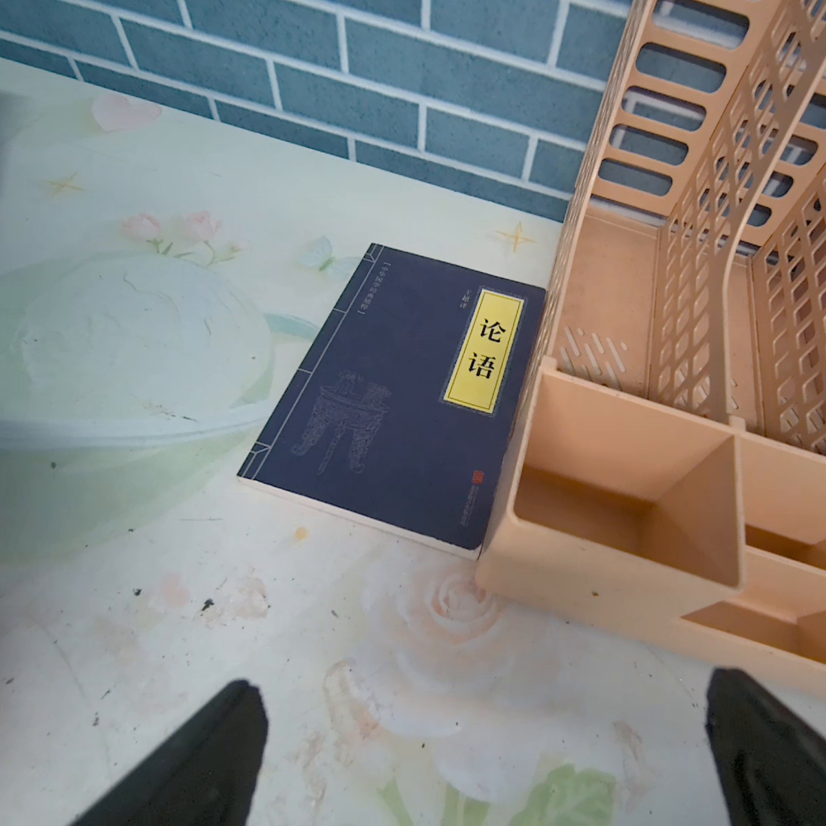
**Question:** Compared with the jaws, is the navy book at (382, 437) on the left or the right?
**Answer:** left

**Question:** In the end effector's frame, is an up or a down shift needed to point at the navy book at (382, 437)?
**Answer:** down

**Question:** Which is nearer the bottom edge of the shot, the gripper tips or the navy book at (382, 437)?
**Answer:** the gripper tips

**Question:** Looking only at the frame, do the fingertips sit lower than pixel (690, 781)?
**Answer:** no

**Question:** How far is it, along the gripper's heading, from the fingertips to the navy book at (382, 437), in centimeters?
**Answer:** 17.1 cm

